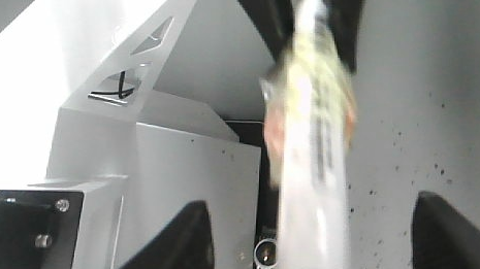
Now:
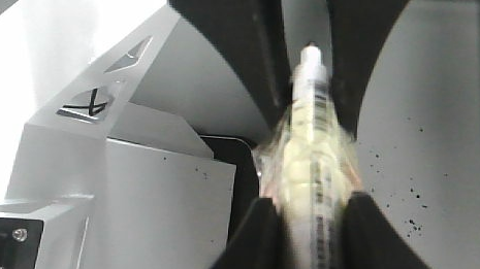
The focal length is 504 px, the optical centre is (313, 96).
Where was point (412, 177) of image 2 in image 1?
[436, 153]
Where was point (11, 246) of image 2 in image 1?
[55, 216]
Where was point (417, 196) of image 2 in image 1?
[442, 171]
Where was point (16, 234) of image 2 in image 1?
[58, 205]
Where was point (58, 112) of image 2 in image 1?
[89, 96]
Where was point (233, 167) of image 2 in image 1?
[258, 149]
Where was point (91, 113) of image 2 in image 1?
[120, 97]
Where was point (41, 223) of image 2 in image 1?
[81, 194]
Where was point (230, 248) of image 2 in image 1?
on the gripper
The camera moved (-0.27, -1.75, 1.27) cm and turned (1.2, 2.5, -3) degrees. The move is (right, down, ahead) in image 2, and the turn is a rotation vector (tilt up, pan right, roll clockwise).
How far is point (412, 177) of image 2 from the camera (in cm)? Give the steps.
Same point in image 1: (436, 153)
Lens distortion: small
With the camera's turn undone = (436, 153) rotated by (-1.2, -2.5, 3) degrees = (410, 169)
Disparity in y = 169 - 177 = -8 px, too small to triangulate
Depth ≈ 106.9 cm
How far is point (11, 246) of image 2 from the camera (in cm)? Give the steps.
Same point in image 1: (55, 216)
Lens distortion: small
With the camera's turn undone = (55, 216) rotated by (-1.2, -2.5, 3) degrees = (19, 216)
Disparity in y = 216 - 246 = -30 px
Pixels from centre = 216 - 96 = 120 px
Depth = (focal length · move down - pixels from centre · move ahead) / disparity = (504 · (-1.75) - 120 · 1.27) / (-30) = (-882 - 152.4) / (-30) = -1034.4 / (-30) = 34.5 cm
